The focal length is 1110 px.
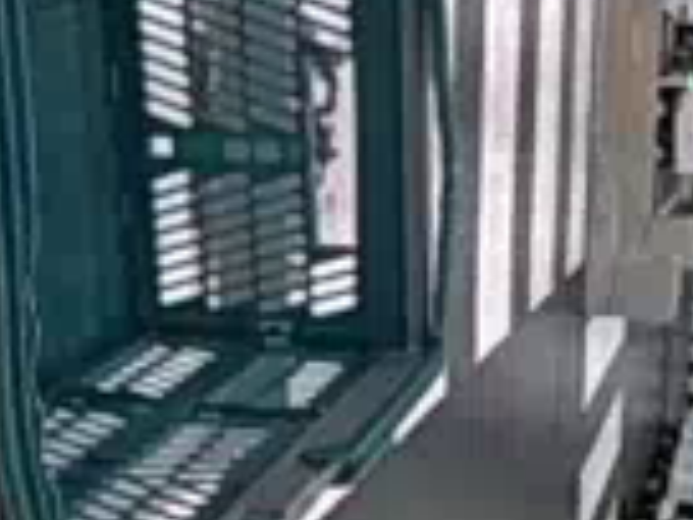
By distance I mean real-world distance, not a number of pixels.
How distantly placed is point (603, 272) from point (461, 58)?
328.2 centimetres

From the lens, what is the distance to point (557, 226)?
18.430 ft

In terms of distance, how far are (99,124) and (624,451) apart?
9.57 meters

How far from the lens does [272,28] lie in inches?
19.76

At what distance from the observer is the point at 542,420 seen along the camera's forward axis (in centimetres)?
564.4

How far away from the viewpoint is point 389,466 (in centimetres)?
333.7

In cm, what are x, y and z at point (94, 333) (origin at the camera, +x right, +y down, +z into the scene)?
(-11.2, 3.4, 53.3)

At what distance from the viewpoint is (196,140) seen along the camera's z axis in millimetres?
531

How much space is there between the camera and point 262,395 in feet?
1.58

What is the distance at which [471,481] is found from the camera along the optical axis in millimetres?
4287

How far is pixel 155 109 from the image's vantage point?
0.54 m

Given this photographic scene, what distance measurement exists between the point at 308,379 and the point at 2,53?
0.955ft

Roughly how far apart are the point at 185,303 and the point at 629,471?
391.95 inches

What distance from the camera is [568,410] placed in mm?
6308

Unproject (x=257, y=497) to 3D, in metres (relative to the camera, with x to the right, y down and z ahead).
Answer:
(-0.029, 0.082, 0.394)

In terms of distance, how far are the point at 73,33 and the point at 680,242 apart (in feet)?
25.90

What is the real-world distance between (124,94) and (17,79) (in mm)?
317

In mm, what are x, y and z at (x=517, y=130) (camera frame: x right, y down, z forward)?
(719, -542, 4565)
